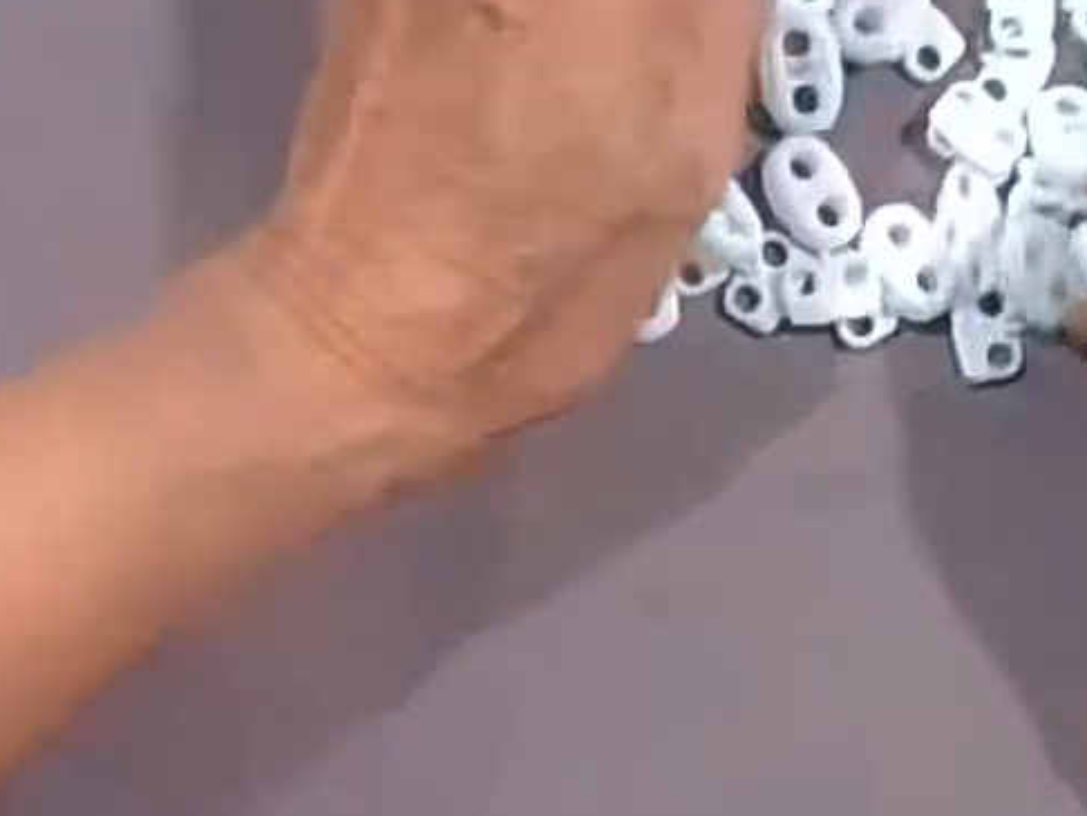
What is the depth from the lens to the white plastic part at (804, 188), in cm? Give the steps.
Edge pixels: (810, 136), (811, 253)
Real size parallel to the image plane ≈ 2.2 cm
Size in the image = sqrt((811 - 810)^2 + (253 - 136)^2) = 117 px
Focal length ≈ 1500 px
Depth = focal length * real size / size in the image = 1500 * 2.2 / 117 = 28.2 cm
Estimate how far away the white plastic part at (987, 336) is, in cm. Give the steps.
Edge pixels: (988, 287), (988, 386)
Real size parallel to the image plane ≈ 1.9 cm
Size in the image = 386 - 287 = 99 px
Depth = focal length * real size / size in the image = 1500 * 1.9 / 99 = 28.8 cm
